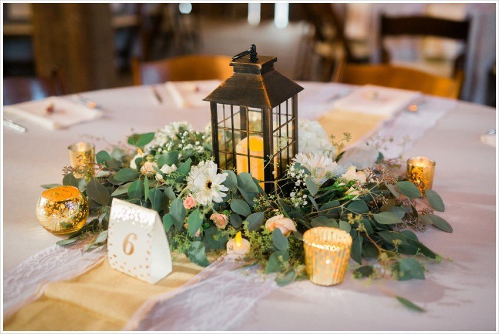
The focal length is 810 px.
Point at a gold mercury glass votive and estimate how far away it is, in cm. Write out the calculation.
Pixel: (327, 255)
Endpoints: (327, 227), (327, 285)
Size in pixels = 285 - 227 = 58 px
Physical size ≈ 8.2 cm
Distance = focal length · physical size / size in pixels = 810 · 8.2 / 58 = 114.5 cm
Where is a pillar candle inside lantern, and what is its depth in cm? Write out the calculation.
Pixel: (253, 159)
Endpoints: (248, 137), (261, 186)
Size in pixels = √((261 - 248)² + (186 - 137)²) = 51 px
Physical size ≈ 8.3 cm
Distance = focal length · physical size / size in pixels = 810 · 8.3 / 51 = 131.8 cm
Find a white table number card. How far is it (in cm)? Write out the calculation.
Pixel: (137, 242)
Endpoints: (116, 198), (156, 282)
Size in pixels = √((156 - 116)² + (282 - 198)²) = 93 px
Physical size ≈ 13.3 cm
Distance = focal length · physical size / size in pixels = 810 · 13.3 / 93 = 115.8 cm
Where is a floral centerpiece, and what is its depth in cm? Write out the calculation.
Pixel: (258, 213)
Endpoints: (64, 175), (449, 225)
Size in pixels = √((449 - 64)² + (225 - 175)²) = 388 px
Physical size ≈ 60.3 cm
Distance = focal length · physical size / size in pixels = 810 · 60.3 / 388 = 125.9 cm
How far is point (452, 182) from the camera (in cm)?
149.1
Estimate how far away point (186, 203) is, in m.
1.21
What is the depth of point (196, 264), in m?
1.21
